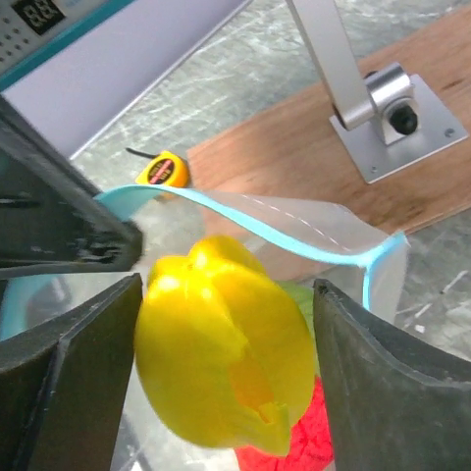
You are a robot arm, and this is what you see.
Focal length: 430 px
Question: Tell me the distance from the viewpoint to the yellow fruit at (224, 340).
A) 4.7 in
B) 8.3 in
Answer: A)

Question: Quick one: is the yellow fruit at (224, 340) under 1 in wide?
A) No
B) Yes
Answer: A)

